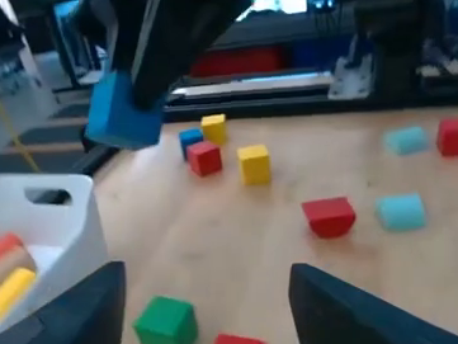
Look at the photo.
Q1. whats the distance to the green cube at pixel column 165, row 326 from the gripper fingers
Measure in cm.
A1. 16 cm

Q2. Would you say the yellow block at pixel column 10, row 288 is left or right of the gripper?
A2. Left

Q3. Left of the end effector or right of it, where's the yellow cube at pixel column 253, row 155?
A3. Right

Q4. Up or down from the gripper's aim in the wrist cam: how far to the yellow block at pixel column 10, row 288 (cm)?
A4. 11 cm down

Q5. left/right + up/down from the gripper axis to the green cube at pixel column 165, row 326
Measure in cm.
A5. 2 cm left, 10 cm down

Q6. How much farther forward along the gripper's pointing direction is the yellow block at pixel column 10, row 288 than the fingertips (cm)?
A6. 19 cm

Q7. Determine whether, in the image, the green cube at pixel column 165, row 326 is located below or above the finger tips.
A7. Below

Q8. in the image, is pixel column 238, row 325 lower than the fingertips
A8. Yes

